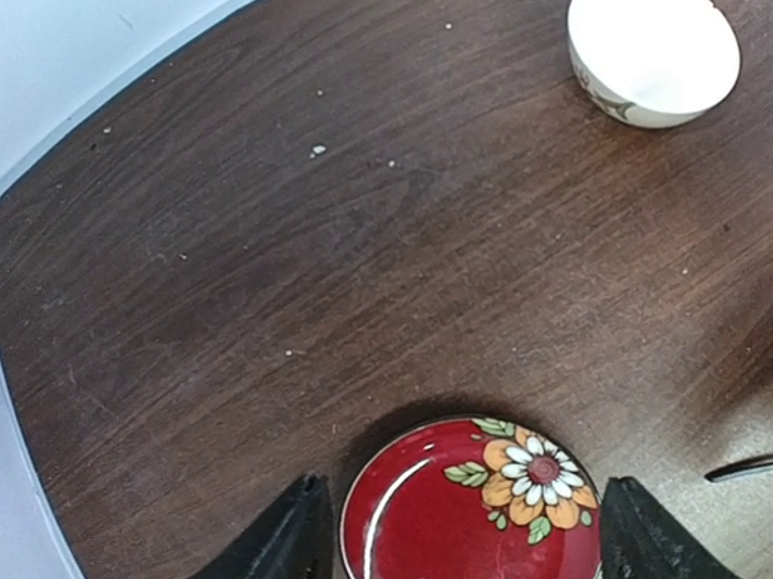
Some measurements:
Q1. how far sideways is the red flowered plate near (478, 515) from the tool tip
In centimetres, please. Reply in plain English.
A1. Roughly 0.8 cm to the right for the red flowered plate near (478, 515).

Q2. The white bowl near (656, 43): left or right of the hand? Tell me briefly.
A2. Right, judging by the image.

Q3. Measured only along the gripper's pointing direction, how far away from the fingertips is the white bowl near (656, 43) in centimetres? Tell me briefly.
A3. 25.5 cm.

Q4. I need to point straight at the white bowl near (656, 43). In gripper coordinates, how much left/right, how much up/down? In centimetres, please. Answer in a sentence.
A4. To line the gripper up with the white bowl near (656, 43) in its own frame, it should move 12.2 cm to the right and 8.6 cm up.

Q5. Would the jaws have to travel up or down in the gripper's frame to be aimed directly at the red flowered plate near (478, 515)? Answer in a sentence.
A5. For pointing at the red flowered plate near (478, 515), the required vertical shift in gripper coordinates is down.

